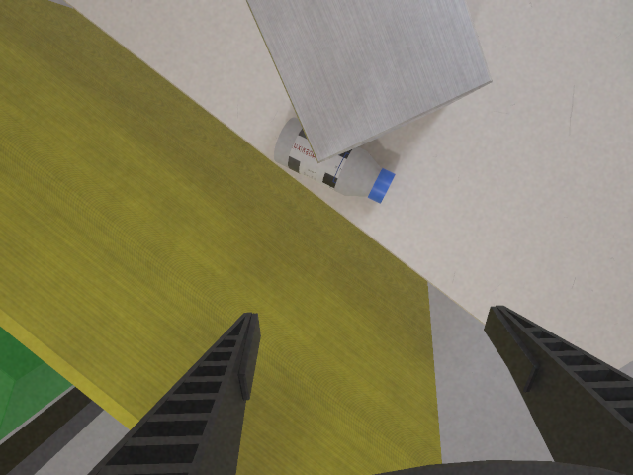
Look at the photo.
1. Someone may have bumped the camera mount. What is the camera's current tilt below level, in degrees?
66°
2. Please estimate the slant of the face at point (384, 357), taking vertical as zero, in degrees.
0°
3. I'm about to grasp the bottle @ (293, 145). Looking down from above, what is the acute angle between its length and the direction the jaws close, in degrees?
24°
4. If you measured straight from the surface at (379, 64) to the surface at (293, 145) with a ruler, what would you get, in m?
0.171 metres
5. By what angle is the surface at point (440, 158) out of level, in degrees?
0°
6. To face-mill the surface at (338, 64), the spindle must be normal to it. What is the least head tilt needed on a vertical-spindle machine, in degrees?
0°
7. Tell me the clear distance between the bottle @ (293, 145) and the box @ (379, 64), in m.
0.006 metres
